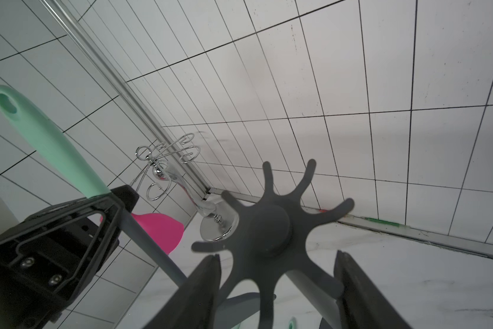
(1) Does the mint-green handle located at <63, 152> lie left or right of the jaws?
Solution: left
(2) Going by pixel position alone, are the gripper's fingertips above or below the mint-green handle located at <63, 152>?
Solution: below
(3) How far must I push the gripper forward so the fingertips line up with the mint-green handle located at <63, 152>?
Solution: ~2.7 inches
